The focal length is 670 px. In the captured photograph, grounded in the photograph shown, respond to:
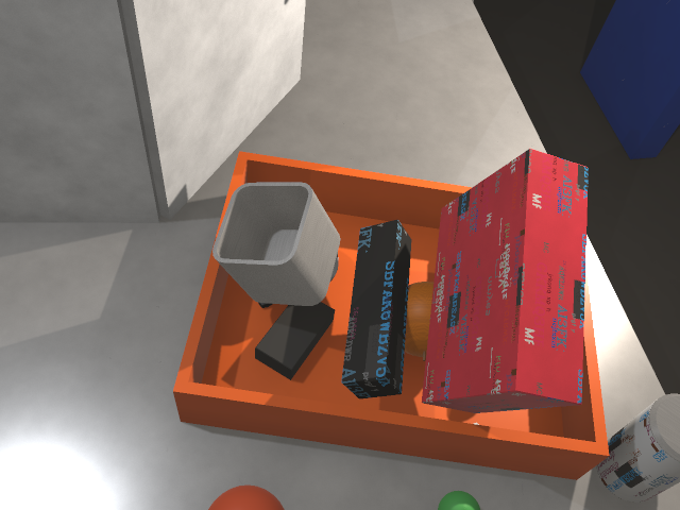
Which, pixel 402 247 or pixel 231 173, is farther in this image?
pixel 231 173

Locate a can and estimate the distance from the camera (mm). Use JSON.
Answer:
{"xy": [645, 453], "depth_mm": 595}

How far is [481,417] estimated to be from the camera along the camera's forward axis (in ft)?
2.28

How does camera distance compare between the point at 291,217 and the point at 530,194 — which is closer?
the point at 530,194

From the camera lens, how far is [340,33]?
1.04 m

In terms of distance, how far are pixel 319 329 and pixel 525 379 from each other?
0.26 meters

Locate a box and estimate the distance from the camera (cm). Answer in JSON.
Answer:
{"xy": [511, 290], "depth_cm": 53.3}

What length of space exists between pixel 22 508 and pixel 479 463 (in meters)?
0.43

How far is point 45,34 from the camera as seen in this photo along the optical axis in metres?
0.57

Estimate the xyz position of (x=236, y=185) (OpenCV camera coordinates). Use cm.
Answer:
(-11.5, -7.7, 74.5)

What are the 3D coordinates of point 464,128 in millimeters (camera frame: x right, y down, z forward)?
(176, -179, 945)

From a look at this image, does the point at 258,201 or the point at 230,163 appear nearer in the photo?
the point at 258,201

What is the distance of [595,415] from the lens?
2.070ft

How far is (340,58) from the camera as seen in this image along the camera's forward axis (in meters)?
1.00

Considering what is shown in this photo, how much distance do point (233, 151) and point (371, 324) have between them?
349mm

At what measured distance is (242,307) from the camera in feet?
2.43

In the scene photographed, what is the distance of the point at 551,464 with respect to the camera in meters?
0.64

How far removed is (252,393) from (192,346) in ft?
0.24

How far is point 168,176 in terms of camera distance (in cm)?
74.5
